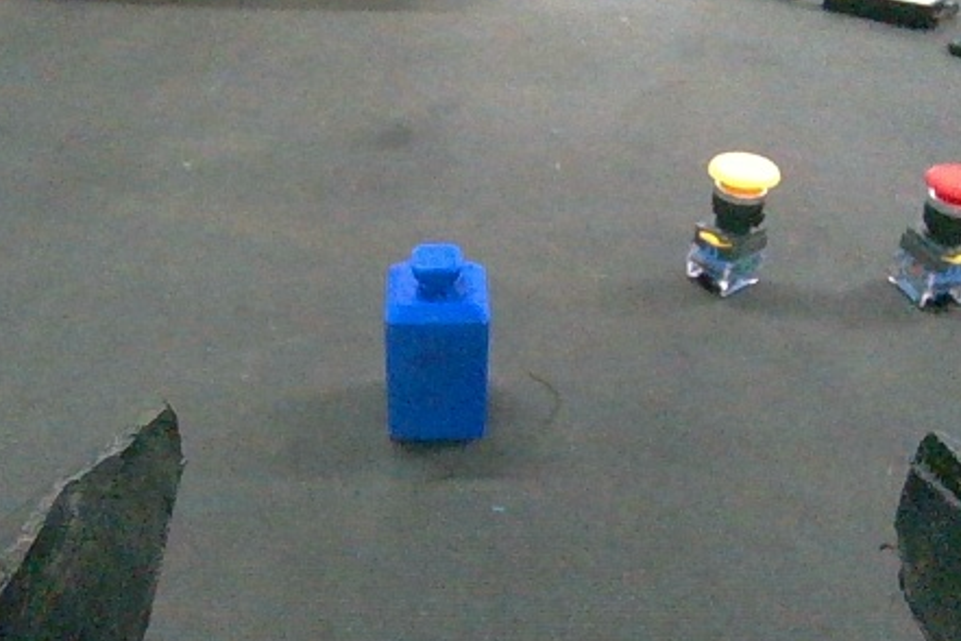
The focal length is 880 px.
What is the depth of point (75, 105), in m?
0.781
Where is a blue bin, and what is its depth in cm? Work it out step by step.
Pixel: (434, 291)
Endpoints: (438, 245), (438, 439)
Span in pixels = 439 - 245 = 194 px
True span ≈ 9.3 cm
Depth = focal length × true span / span in pixels = 880 × 9.3 / 194 = 42.2 cm
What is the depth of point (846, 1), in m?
1.089
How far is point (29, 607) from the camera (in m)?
0.073
